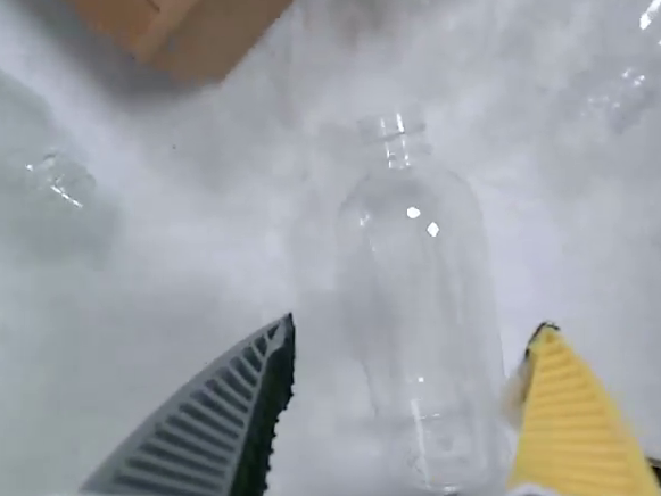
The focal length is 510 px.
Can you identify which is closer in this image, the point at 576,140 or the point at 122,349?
the point at 576,140

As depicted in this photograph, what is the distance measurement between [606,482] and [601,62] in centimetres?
12.2

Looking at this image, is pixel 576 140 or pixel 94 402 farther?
pixel 94 402

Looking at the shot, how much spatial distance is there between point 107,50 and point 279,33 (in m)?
0.058

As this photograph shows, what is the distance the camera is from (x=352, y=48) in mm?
160

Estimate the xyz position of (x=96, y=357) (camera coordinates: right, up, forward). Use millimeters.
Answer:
(-90, -42, 198)

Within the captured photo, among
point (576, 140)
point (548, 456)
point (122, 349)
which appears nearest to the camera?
point (548, 456)

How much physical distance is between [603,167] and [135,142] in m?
0.151

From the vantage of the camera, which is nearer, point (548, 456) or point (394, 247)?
point (548, 456)

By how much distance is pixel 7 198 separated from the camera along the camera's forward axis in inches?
7.42

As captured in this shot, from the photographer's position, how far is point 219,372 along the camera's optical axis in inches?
4.16

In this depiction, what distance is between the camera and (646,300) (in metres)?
0.164

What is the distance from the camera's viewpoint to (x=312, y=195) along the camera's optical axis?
0.172m

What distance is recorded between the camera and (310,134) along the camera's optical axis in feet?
0.550

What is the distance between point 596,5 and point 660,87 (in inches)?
1.19

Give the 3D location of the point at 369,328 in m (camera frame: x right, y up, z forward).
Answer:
(0.014, -0.028, 0.180)

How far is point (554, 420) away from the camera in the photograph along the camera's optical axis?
91 mm

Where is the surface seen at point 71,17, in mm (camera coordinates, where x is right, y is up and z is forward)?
(-85, 76, 171)

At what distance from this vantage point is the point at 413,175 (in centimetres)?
16.6

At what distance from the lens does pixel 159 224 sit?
0.598ft

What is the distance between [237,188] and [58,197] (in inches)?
2.61

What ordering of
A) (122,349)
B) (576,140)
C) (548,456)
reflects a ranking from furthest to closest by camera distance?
(122,349), (576,140), (548,456)

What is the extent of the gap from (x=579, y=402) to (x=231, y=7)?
0.413 ft
